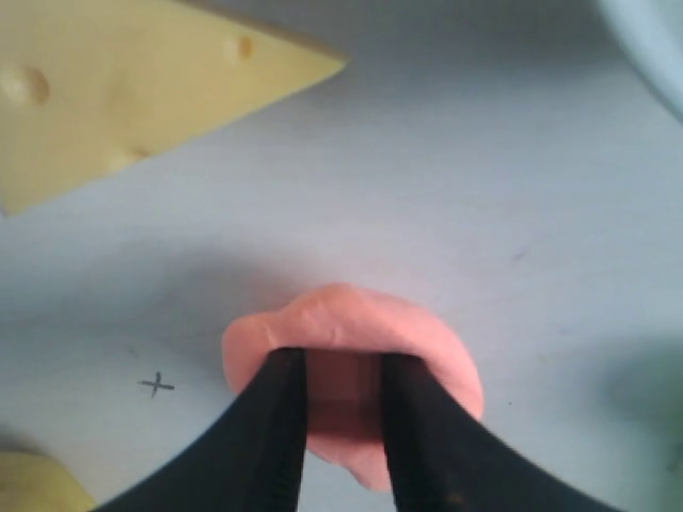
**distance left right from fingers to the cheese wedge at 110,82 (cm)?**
Left 4.3 centimetres.

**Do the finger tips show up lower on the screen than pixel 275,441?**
No.

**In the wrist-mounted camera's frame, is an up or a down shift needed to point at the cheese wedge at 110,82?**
Up.

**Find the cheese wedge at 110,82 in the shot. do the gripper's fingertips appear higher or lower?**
Lower.

